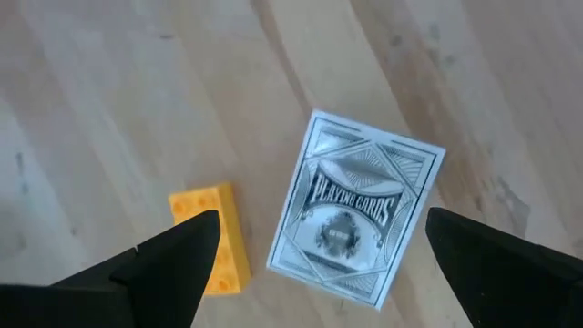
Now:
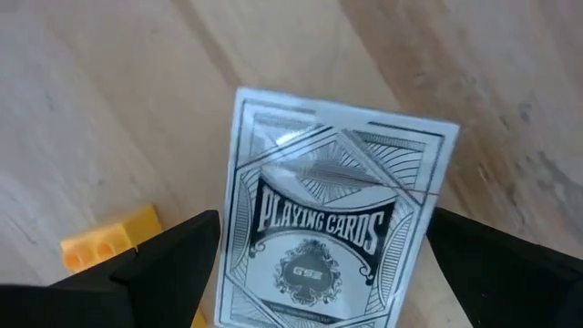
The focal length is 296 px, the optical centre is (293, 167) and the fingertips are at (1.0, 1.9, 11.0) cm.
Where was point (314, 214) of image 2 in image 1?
[349, 195]
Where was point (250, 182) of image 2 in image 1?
[311, 169]
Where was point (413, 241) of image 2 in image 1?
[410, 220]
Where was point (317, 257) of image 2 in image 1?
[347, 224]
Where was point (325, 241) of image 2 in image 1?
[354, 214]
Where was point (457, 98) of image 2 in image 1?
[447, 133]
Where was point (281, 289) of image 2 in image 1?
[318, 244]
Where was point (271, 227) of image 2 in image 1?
[319, 200]
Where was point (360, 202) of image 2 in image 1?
[380, 190]
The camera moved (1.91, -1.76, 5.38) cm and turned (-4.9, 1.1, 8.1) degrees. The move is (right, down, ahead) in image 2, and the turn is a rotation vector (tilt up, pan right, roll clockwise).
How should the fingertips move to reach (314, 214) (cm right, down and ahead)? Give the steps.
Same point in image 1: (349, 195)
Lens distortion: small
Without the rotation = (349, 195) rotated by (4.9, -1.1, -8.1) degrees = (345, 162)
Disparity in y = 162 - 214 = -52 px
Pixels from centre = 162 - 167 = -5 px
Depth = (focal length * move down - pixels from centre * move ahead) / disparity = (296 * (-1.76) - (-5) * 5.38) / (-52) = (-520.96 - (-26.9)) / (-52) = -494.06 / (-52) = 9.5 cm
Right of the camera = (x - centre x) * depth / focal length = (314 - 293) * 9.5 / 296 = 0.7 cm
Down from the camera = (y - centre y) * depth / focal length = (214 - 167) * 9.5 / 296 = 1.5 cm
Offset = (right, down, depth) - fingertips = (0.7, 1.5, 9.5) - (1.0, 1.9, 11.0) = (-0.3, -0.4, -1.5) cm
If I closed now, would that point be between the fingertips? yes
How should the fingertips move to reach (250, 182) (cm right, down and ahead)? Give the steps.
Same point in image 1: (311, 169)
Lens distortion: small
Without the rotation = (311, 169) rotated by (4.9, -1.1, -8.1) degrees = (304, 142)
Disparity in x = 304 - 250 = 54 px
Pixels from centre = 304 - 293 = 11 px
Depth = (focal length * move right - pixels from centre * move ahead) / disparity = (296 * 1.91 - 11 * 5.38) / 54 = (565.36 - 59.18) / 54 = 506.18 / 54 = 9.4 cm
Right of the camera = (x - centre x) * depth / focal length = (250 - 293) * 9.4 / 296 = -1.4 cm
Down from the camera = (y - centre y) * depth / focal length = (182 - 167) * 9.4 / 296 = 0.5 cm
Offset = (right, down, depth) - fingertips = (-1.4, 0.5, 9.4) - (1.0, 1.9, 11.0) = (-2.4, -1.4, -1.6) cm
If I closed now, would that point be between the fingertips? no
